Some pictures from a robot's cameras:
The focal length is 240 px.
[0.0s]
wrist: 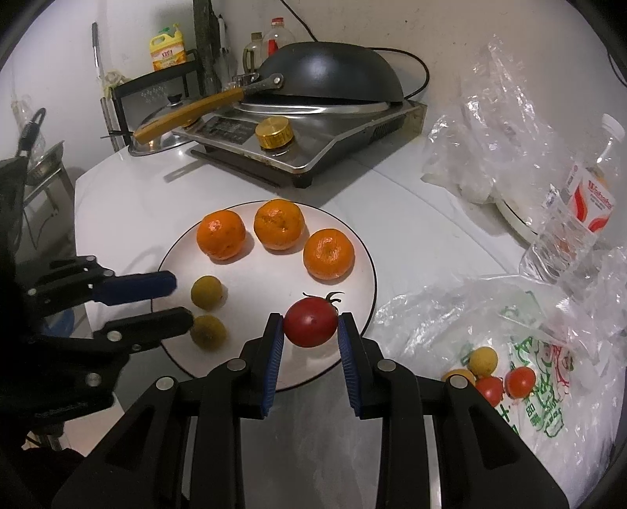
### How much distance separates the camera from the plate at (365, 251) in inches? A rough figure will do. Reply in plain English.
7 inches.

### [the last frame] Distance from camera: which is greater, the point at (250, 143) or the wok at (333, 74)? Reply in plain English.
The wok at (333, 74) is farther.

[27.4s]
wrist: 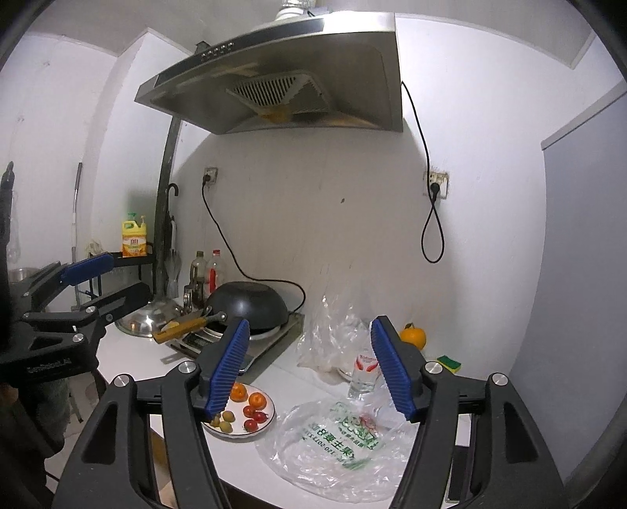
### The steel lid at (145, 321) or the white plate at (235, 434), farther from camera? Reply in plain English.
The steel lid is farther.

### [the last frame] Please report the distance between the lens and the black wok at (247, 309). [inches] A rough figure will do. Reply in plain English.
29 inches or so.

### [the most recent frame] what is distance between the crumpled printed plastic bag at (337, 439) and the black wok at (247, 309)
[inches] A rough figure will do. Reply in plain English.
Roughly 19 inches in a straight line.

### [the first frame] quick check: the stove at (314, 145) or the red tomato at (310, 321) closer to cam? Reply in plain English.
It's the red tomato.

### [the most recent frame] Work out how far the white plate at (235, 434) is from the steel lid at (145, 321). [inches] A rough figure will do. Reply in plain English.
Around 23 inches, point to point.

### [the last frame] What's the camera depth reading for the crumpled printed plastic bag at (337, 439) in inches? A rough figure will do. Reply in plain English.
About 16 inches.

